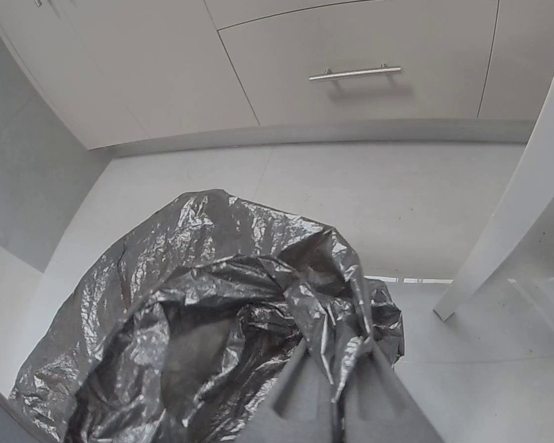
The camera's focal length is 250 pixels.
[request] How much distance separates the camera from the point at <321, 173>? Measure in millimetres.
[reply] Close to 565 mm.
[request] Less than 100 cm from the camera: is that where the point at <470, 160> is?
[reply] yes
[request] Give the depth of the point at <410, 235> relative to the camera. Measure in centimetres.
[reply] Estimated at 41.7 cm.
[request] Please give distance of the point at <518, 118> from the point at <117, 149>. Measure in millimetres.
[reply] 1261 mm
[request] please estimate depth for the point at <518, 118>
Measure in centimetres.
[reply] Roughly 31.5 cm.
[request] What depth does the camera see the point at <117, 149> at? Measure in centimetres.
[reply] Roughly 94.1 cm.
